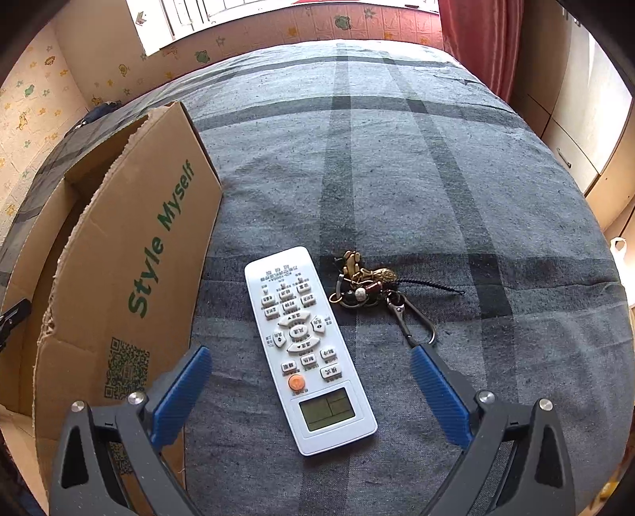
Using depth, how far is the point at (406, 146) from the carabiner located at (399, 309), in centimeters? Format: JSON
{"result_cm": 19.0}
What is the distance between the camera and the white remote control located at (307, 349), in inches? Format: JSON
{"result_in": 5.4}
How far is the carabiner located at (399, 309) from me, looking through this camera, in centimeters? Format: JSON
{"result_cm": 15.2}
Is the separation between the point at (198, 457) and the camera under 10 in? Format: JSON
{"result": true}
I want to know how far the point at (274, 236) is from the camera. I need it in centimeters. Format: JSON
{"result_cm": 19.6}
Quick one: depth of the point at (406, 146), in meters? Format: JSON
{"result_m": 0.232}
